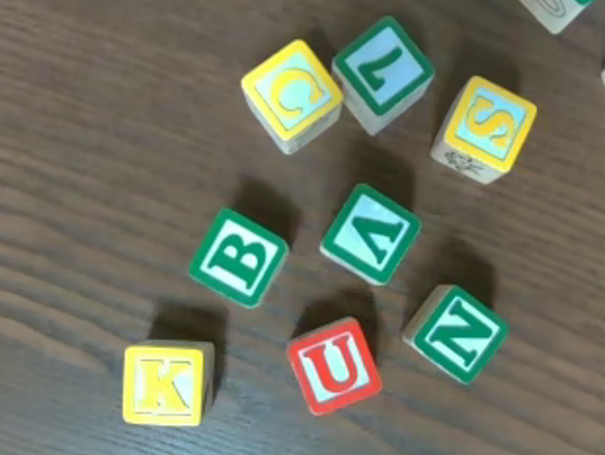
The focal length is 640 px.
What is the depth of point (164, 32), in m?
0.270
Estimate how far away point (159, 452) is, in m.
0.276
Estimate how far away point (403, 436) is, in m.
0.283
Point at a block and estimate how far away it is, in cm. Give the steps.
Position in the image: (291, 88)
Endpoints: (259, 121), (327, 72)
Apparent size = sqrt((327 - 259)^2 + (121 - 72)^2) = 84 px
Real size: about 3.2 cm
Depth = focal length * real size / apparent size = 640 * 3.2 / 84 = 24.4 cm
